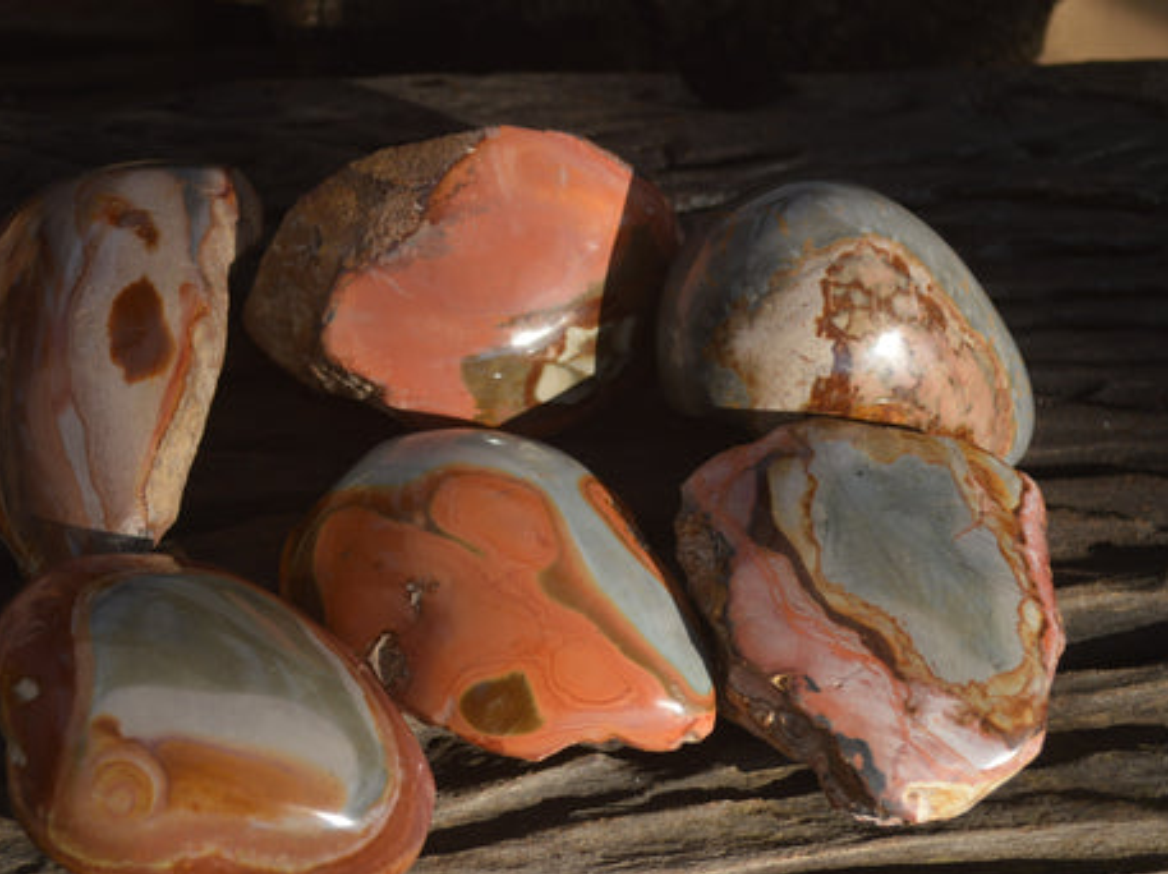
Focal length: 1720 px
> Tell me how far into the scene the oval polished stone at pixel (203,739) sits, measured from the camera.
Roughly 25.5 centimetres
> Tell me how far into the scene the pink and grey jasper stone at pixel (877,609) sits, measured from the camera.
Roughly 27.5 centimetres
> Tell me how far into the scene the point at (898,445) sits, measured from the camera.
Roughly 28.9 centimetres
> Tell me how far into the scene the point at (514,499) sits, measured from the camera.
Roughly 28.2 centimetres
